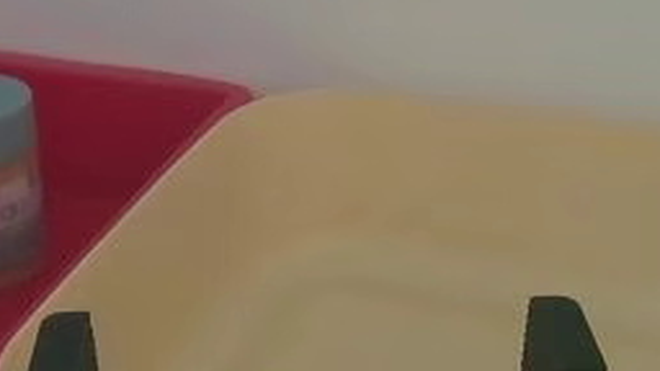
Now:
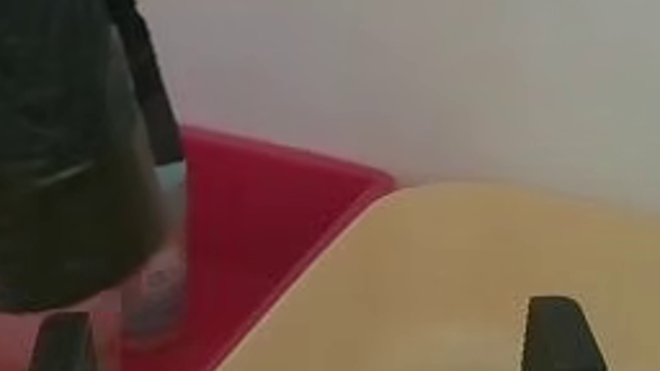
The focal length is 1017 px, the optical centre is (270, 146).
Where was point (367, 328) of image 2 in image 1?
[229, 243]
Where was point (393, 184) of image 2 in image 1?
[247, 96]
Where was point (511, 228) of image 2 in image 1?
[367, 130]
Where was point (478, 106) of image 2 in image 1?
[327, 11]
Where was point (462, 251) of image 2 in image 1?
[321, 158]
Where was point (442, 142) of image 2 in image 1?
[294, 51]
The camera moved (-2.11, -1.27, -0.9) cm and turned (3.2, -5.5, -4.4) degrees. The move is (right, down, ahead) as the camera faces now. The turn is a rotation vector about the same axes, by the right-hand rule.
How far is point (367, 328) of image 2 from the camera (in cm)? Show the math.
Same point in image 1: (229, 243)
Lens distortion: small
With the camera's turn undone = (229, 243) rotated by (-3.2, 5.5, 4.4) degrees = (317, 301)
Disparity in x = 317 - 367 = -50 px
Pixels from centre = 317 - 270 = 47 px
Depth = (focal length · move right - pixels from centre · move ahead) / disparity = (1017 · (-2.11) - 47 · (-0.9)) / (-50) = (-2145.87 - (-42.3)) / (-50) = -2103.57 / (-50) = 42.1 cm
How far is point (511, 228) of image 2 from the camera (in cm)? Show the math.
Same point in image 1: (367, 130)
Lens distortion: small
With the camera's turn undone = (367, 130) rotated by (-3.2, 5.5, 4.4) degrees = (466, 198)
Disparity in x = 466 - 511 = -45 px
Pixels from centre = 466 - 270 = 196 px
Depth = (focal length · move right - pixels from centre · move ahead) / disparity = (1017 · (-2.11) - 196 · (-0.9)) / (-45) = (-2145.87 - (-176.4)) / (-45) = -1969.47 / (-45) = 43.8 cm
